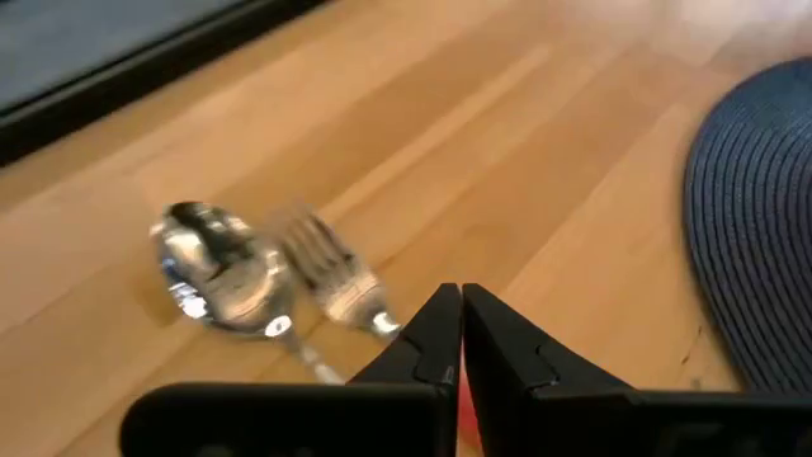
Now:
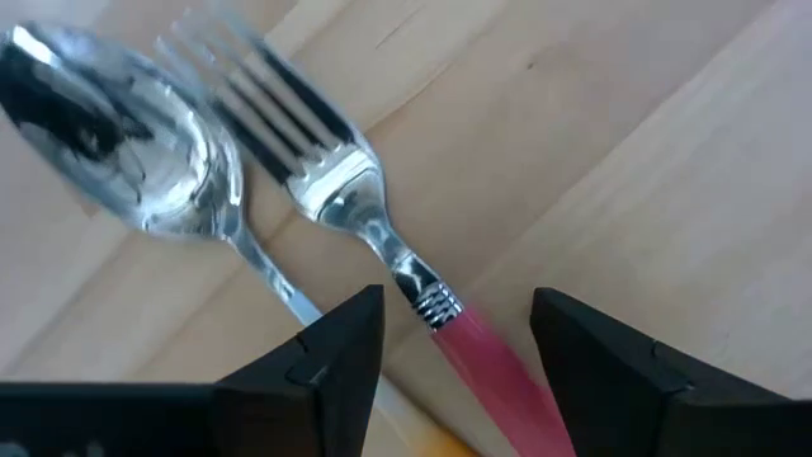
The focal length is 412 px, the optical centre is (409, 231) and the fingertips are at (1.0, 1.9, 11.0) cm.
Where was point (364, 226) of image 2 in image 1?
[372, 322]
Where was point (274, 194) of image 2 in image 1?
[309, 308]
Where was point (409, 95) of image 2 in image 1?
[397, 249]
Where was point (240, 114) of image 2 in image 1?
[297, 254]
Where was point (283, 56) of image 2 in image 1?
[326, 222]
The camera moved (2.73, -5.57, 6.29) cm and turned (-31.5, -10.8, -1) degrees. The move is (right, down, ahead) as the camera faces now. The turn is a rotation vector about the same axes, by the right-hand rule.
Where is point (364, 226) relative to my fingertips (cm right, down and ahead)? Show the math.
Match in image 1: (372, 322)
Lens distortion: small
With the camera's turn undone = (372, 322) rotated by (31.5, 10.8, 1) degrees = (452, 88)
Parallax in y = 88 - 226 = -138 px
Pixels from centre = 88 - 231 = -143 px
Depth = (focal length * move down - pixels from centre * move ahead) / parallax = (412 * (-5.57) - (-143) * 6.29) / (-138) = (-2294.84 - (-899.47)) / (-138) = -1395.37 / (-138) = 10.1 cm
Right of the camera = (x - centre x) * depth / focal length = (364 - 409) * 10.1 / 412 = -1.1 cm
Down from the camera = (y - centre y) * depth / focal length = (226 - 231) * 10.1 / 412 = -0.1 cm
Offset = (right, down, depth) - fingertips = (-1.1, -0.1, 10.1) - (1.0, 1.9, 11.0) = (-2.1, -2.0, -0.9) cm
Is that point where the fingertips would close? no
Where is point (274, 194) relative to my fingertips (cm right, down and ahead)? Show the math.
Match in image 1: (309, 308)
Lens distortion: small
With the camera's turn undone = (309, 308) rotated by (31.5, 10.8, 1) degrees = (388, 73)
Parallax in y = 73 - 194 = -121 px
Pixels from centre = 73 - 231 = -158 px
Depth = (focal length * move down - pixels from centre * move ahead) / parallax = (412 * (-5.57) - (-158) * 6.29) / (-121) = (-2294.84 - (-993.82)) / (-121) = -1301.02 / (-121) = 10.8 cm
Right of the camera = (x - centre x) * depth / focal length = (274 - 409) * 10.8 / 412 = -3.5 cm
Down from the camera = (y - centre y) * depth / focal length = (194 - 231) * 10.8 / 412 = -1.0 cm
Offset = (right, down, depth) - fingertips = (-3.5, -1.0, 10.8) - (1.0, 1.9, 11.0) = (-4.5, -2.9, -0.2) cm
Is that point where the fingertips would close? no
